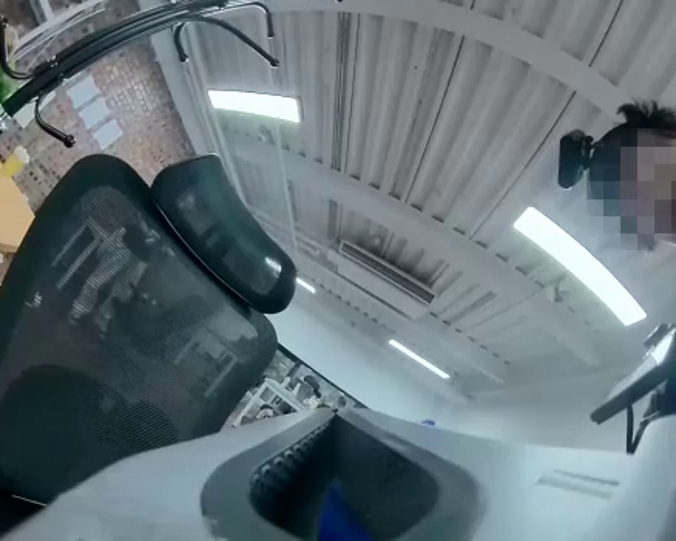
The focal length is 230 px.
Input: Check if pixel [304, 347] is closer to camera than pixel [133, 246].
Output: no
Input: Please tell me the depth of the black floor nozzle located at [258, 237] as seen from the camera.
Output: I don't see any black floor nozzle in this image.
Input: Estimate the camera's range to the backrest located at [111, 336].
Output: 0.22 m
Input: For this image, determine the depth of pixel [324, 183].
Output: 2.36 m
